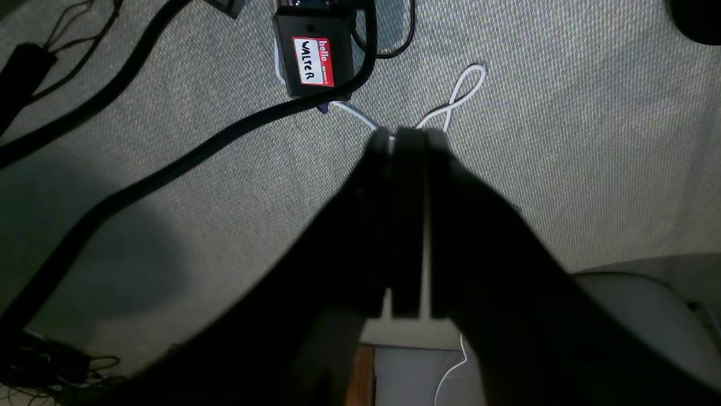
(1) If you measured from the camera, would the red name tag at pixel 312,63 or point 640,176 be closer?
Solution: the red name tag at pixel 312,63
(2) Range to point 115,343? In inches, please. Write numbers in words.
Solution: fifty-nine inches
(3) Compute the depth of point 43,235 in camera coordinates. In inches, please. Write numbers in words.
Solution: forty-four inches
(4) checking depth order, point 456,112 or point 173,227 nearer the camera?
Solution: point 456,112
(5) Estimate the camera's range to point 525,127. In inches, please. Write numbers in words.
Solution: thirty inches
